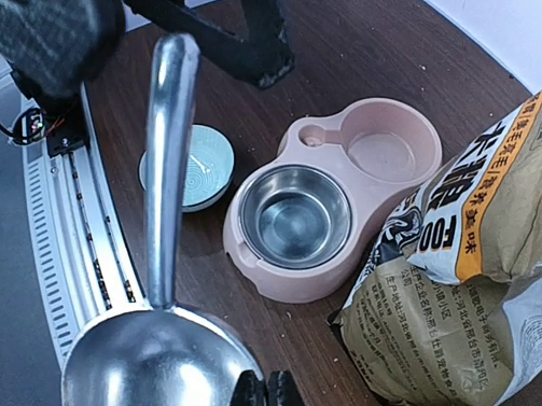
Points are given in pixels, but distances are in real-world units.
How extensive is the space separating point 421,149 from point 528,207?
12.87 inches

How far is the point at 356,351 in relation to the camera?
1.024 ft

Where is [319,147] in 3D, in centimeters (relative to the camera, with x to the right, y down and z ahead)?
(5.6, -6.4, 41.4)

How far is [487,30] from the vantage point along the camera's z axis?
58.3 cm

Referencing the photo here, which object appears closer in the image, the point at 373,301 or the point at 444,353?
the point at 444,353

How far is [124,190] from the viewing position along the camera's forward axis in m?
0.45

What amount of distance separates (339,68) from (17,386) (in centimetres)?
64.0

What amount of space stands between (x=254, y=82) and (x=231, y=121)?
39.7 cm

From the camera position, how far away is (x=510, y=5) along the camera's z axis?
1.658ft

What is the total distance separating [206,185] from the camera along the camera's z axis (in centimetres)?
40.2

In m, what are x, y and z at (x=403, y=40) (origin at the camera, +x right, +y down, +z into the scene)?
(0.243, -0.293, 0.589)

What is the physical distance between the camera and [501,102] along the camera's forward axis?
0.52 meters

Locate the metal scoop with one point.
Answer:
[148, 375]

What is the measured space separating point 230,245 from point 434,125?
1.129 feet

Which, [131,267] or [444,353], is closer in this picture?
[444,353]

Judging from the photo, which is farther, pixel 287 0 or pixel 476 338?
pixel 287 0

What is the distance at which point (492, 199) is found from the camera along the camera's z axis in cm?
15.6

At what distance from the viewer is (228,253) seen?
39.9cm
